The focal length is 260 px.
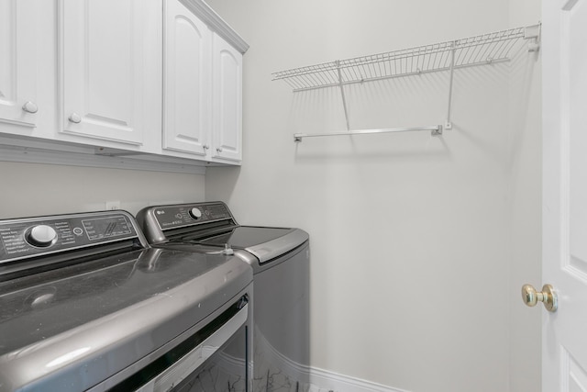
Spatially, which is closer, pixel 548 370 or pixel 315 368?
pixel 548 370

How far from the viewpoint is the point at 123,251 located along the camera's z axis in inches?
45.9

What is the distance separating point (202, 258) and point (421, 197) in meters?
1.24

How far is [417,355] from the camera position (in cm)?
156

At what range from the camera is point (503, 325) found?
1.39 metres

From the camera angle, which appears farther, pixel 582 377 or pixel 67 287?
pixel 67 287

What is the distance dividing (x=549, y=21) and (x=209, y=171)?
195 cm

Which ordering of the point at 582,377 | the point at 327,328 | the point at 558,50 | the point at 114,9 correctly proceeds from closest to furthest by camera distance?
the point at 582,377
the point at 558,50
the point at 114,9
the point at 327,328

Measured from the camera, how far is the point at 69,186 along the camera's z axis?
125 centimetres

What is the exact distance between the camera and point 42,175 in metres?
1.15

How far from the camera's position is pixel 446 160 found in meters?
1.49

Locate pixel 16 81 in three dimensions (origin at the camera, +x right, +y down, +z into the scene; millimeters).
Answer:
(-820, -340, 784)

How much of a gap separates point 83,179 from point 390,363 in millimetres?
1985

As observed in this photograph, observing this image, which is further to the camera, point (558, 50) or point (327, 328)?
point (327, 328)

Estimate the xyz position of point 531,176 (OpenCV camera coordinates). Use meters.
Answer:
(0.98, -0.08, 1.09)

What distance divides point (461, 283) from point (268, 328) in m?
1.09

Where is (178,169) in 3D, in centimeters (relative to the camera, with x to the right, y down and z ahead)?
(-80, -19, 184)

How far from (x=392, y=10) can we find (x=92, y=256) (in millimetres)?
2014

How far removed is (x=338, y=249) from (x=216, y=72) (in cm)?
136

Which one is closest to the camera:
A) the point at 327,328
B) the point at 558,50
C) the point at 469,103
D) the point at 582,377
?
the point at 582,377

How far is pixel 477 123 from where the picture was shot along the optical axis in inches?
56.1

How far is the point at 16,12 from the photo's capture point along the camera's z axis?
2.55 feet

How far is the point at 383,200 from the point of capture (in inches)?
63.9
